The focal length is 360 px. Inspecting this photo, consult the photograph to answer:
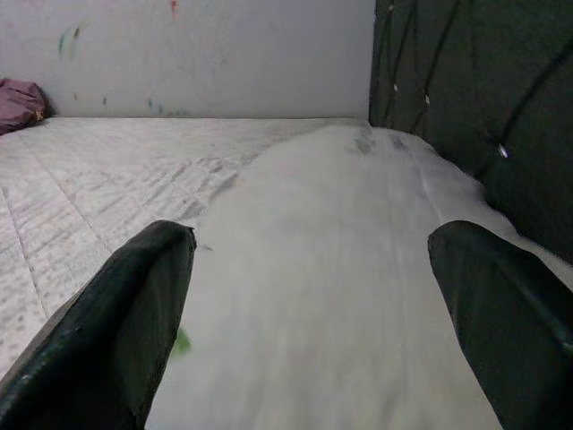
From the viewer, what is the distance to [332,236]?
0.242 metres

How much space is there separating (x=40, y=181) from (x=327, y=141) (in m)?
0.715

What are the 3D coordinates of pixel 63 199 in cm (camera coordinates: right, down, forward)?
(-43.7, -2.5, 72.2)

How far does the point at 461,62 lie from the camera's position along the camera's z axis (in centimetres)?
47.3

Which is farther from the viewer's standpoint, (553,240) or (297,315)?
(553,240)

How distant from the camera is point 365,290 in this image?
0.196 meters

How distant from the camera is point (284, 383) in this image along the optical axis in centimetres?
17.1

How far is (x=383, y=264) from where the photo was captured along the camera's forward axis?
210 millimetres

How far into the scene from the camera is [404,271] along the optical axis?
20.4 centimetres

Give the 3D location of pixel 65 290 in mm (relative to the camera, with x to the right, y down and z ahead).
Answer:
(-274, 99, 460)

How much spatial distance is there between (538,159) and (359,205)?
172mm

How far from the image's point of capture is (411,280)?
0.198 metres

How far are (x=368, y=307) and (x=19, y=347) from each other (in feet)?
1.235

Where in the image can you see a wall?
(197, 53)

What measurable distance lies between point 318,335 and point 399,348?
3.9 cm

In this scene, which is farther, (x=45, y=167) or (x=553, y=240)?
(x=45, y=167)

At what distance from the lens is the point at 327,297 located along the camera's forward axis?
7.82 inches

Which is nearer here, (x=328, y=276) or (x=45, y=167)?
(x=328, y=276)
